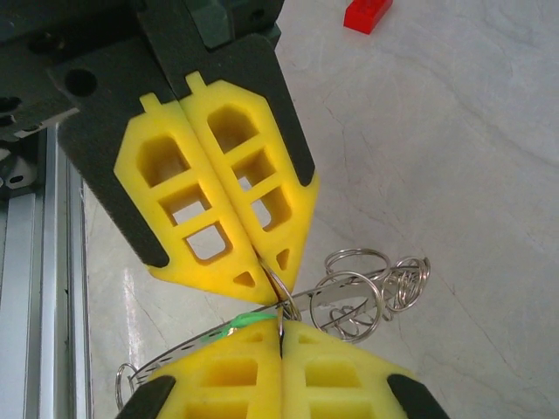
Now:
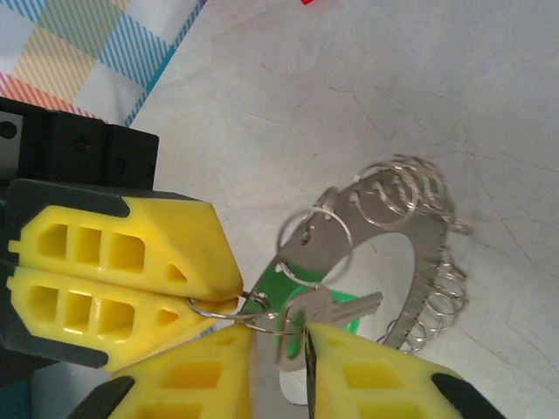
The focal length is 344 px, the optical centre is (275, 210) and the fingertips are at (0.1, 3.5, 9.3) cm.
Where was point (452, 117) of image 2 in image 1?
[403, 201]
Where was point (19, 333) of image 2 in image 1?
[102, 157]
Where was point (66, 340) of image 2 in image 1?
[143, 213]
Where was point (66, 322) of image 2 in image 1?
[162, 200]
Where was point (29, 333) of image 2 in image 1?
[112, 168]
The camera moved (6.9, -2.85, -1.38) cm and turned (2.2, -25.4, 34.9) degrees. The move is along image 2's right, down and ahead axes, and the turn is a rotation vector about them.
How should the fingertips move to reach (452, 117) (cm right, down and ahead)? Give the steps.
In image 1: (403, 201)
Lens distortion: small
With the camera's turn undone = (403, 201) rotated by (-2.2, 25.4, -34.9) degrees = (577, 64)
Parallax in x = 577 − 452 = 125 px
Pixels from centre = 577 − 275 = 302 px
Depth = (focal length × move right − pixels from centre × move ahead) ÷ parallax = (344 × 6.9 − 302 × (-1.38)) ÷ 125 = (2373.6 − (-416.76)) ÷ 125 = 2790.36 ÷ 125 = 22.3 cm
Right of the camera = (x − centre x) × depth ÷ focal length = (452 − 275) × 22.3 ÷ 344 = 11.5 cm
Down from the camera = (y − centre y) × depth ÷ focal length = (117 − 210) × 22.3 ÷ 344 = -6.0 cm
From the fingertips = (right, down, depth) − fingertips = (11.5, -6.0, 22.3) − (0.1, 3.5, 9.3) = (11.4, -9.5, 13.0) cm
If I closed now, would that point be between the fingertips? no
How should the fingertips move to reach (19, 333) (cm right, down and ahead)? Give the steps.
In image 1: (102, 157)
Lens distortion: small
With the camera's turn undone = (102, 157) rotated by (-2.2, 25.4, -34.9) degrees = (264, 229)
Parallax in x = 264 − 19 = 245 px
Pixels from centre = 264 − 275 = -11 px
Depth = (focal length × move right − pixels from centre × move ahead) ÷ parallax = (344 × 6.9 − (-11) × (-1.38)) ÷ 245 = (2373.6 − 15.18) ÷ 245 = 2358.42 ÷ 245 = 9.6 cm
Right of the camera = (x − centre x) × depth ÷ focal length = (19 − 275) × 9.6 ÷ 344 = -7.1 cm
Down from the camera = (y − centre y) × depth ÷ focal length = (333 − 210) × 9.6 ÷ 344 = 3.4 cm
From the fingertips = (right, down, depth) − fingertips = (-7.1, 3.4, 9.6) − (0.1, 3.5, 9.3) = (-7.2, -0.1, 0.3) cm
If I closed now, would that point be between the fingertips? no
